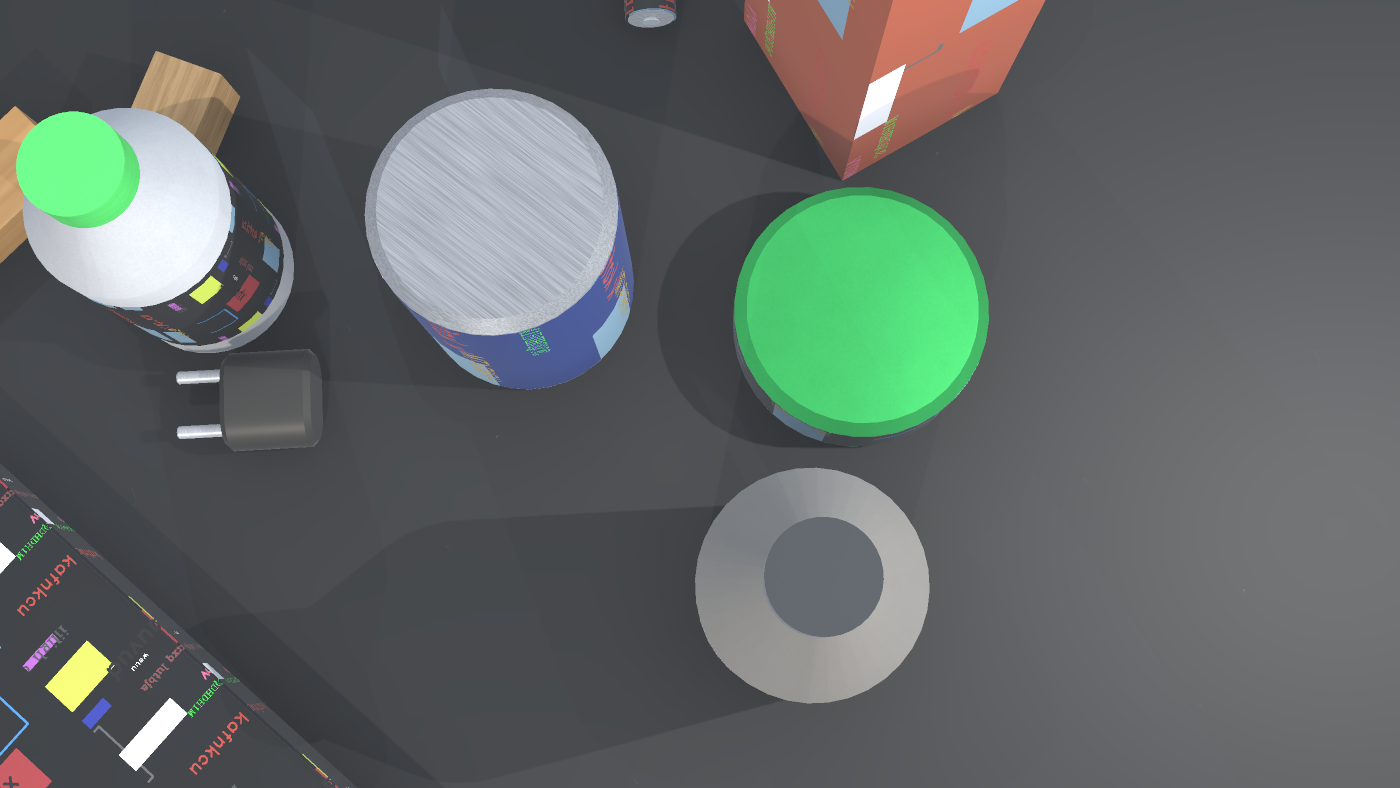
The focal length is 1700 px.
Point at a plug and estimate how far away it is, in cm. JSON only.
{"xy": [263, 400], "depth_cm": 57.2}
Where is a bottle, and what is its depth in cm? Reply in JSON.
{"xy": [812, 585], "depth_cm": 42.5}
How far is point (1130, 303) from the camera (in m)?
0.60
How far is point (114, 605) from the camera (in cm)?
56.2
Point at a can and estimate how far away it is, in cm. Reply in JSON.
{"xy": [503, 236], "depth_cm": 49.0}
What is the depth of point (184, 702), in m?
0.56
